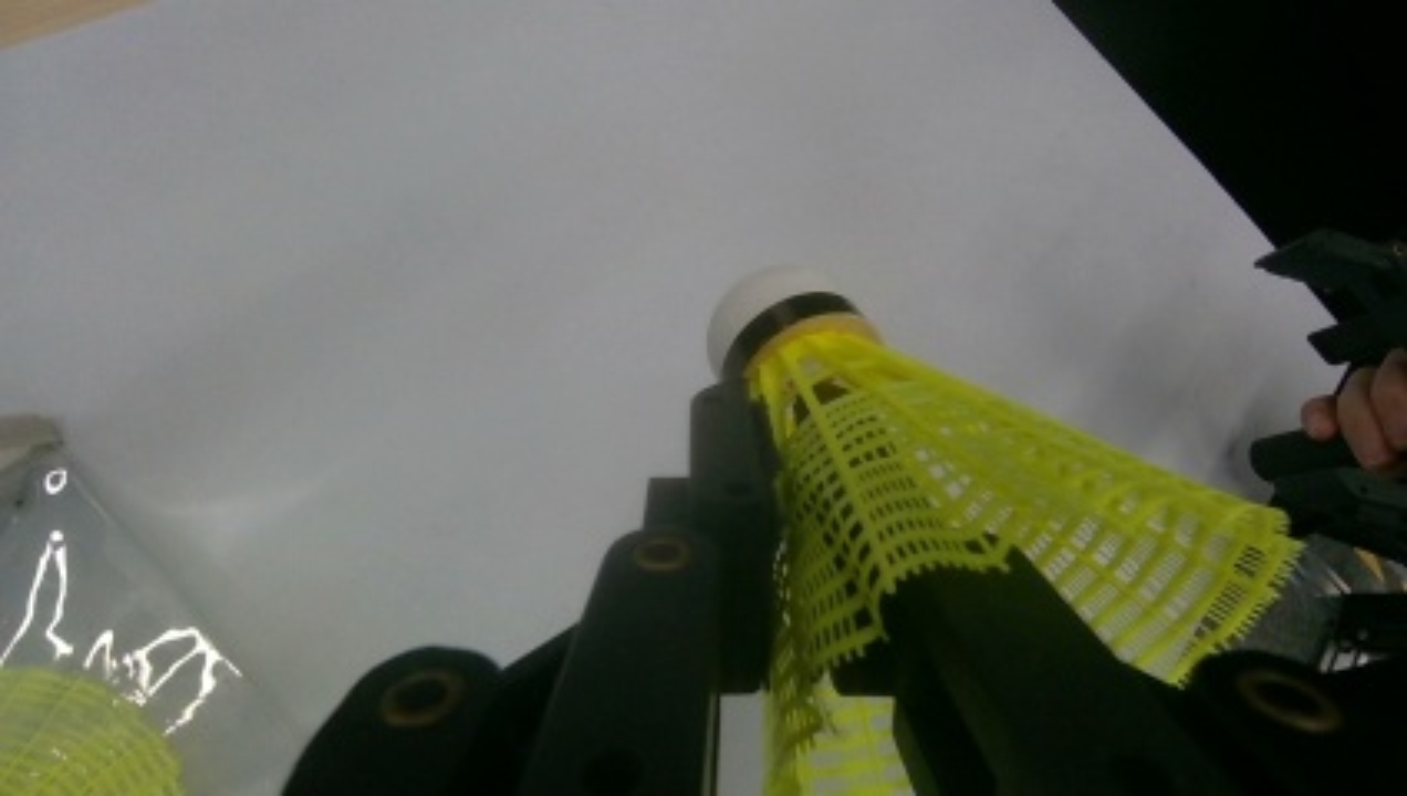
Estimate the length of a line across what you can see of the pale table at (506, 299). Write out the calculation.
Actual size ≈ 57.9 cm
Edge pixels: (49, 414), (1170, 134)
Apparent size = √((1170 - 49)² + (414 - 134)²) = 1155 px
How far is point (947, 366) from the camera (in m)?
0.349
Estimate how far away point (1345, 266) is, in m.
0.285
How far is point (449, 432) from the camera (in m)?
0.269
